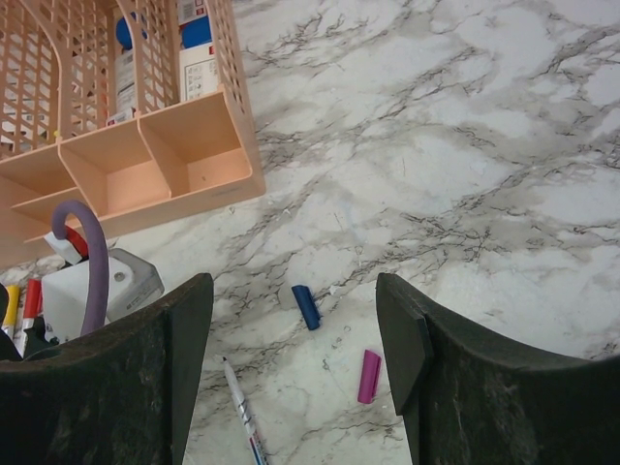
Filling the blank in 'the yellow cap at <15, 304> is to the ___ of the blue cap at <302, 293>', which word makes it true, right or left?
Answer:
left
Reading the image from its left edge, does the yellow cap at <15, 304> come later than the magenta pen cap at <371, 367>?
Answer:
no
